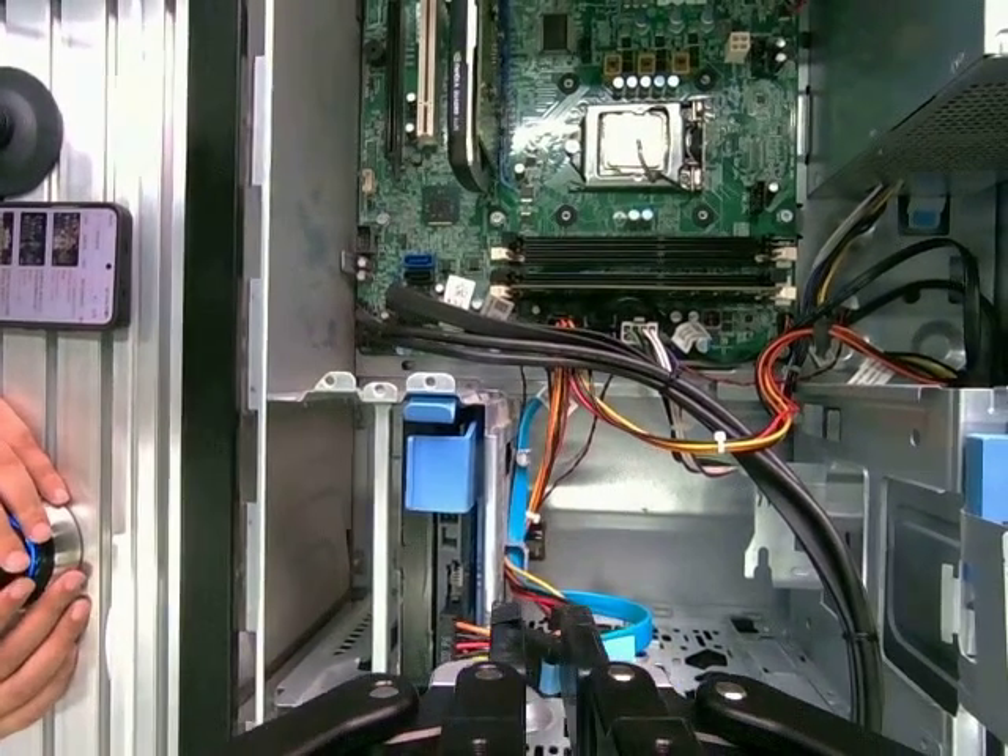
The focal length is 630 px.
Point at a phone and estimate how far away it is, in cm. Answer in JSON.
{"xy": [63, 265], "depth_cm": 38.7}
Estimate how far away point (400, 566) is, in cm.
22.1
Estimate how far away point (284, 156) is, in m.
0.276
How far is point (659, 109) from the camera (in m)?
0.338
